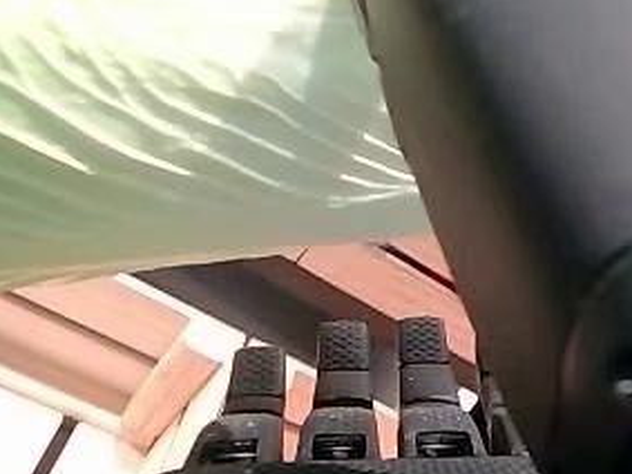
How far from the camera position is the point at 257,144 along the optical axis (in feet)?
0.463

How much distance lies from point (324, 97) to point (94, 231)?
55 mm

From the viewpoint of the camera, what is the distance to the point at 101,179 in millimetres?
141

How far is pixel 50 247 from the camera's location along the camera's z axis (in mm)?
149

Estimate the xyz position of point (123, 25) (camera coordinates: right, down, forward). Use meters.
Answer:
(-0.035, -0.039, 0.133)

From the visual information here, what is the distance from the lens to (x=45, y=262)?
0.153 meters

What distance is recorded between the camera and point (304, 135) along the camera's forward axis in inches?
5.58

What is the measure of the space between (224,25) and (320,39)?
18mm

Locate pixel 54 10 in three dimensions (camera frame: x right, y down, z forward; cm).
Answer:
(-4.6, -4.1, 13.3)

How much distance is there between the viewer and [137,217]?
0.148m

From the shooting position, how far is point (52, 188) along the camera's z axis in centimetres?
14.1

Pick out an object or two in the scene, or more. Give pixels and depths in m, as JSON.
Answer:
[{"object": "pale stalk", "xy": [21, 126], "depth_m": 0.134}]

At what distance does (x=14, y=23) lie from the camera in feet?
0.432

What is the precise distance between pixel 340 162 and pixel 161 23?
0.141 feet
